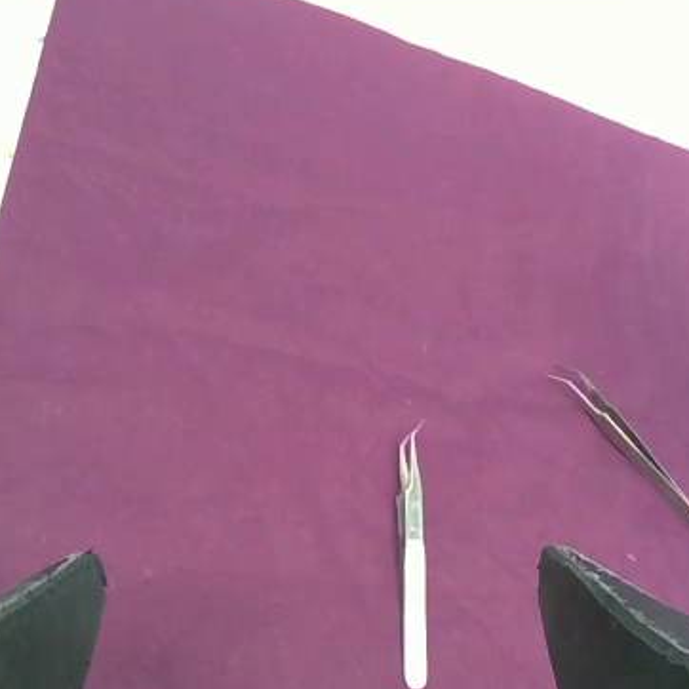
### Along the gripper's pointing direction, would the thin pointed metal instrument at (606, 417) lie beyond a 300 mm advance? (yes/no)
no

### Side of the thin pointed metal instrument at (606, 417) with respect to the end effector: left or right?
right

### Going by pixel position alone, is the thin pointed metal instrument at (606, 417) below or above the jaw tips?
above

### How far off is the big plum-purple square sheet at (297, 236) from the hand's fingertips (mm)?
271

